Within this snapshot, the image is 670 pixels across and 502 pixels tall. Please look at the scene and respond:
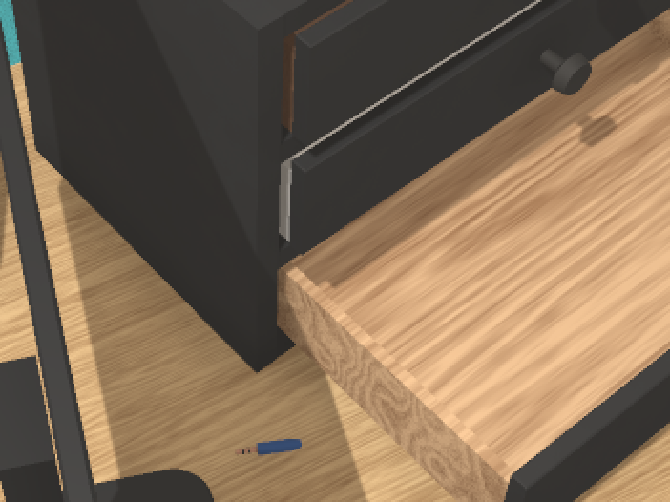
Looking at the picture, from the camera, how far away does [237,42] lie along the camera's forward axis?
0.798m

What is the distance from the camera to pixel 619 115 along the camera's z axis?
1153 millimetres

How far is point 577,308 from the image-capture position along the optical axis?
41.14 inches

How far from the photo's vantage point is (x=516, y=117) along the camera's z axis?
114.8cm

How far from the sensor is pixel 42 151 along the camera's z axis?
1.126 meters

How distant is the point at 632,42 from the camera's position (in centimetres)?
119.9

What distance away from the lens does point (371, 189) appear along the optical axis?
37.22 inches

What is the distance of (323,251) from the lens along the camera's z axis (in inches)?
41.91
